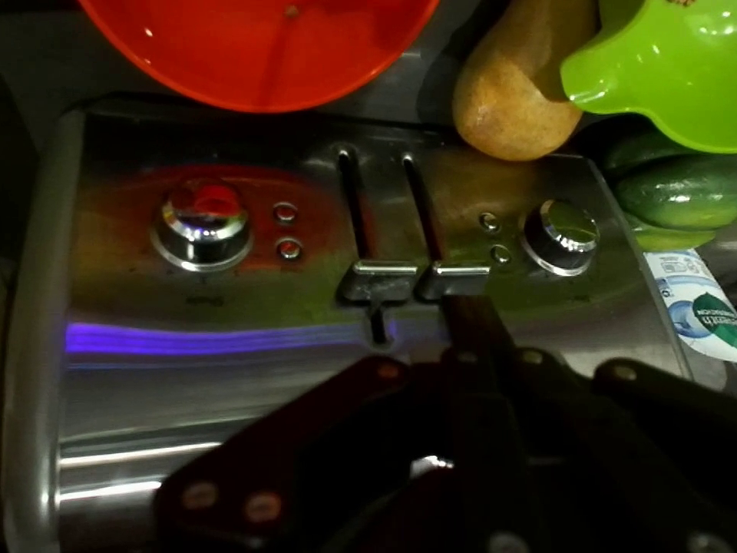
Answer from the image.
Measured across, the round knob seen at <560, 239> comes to 34 millimetres.
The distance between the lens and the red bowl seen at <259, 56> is 243 millimetres.
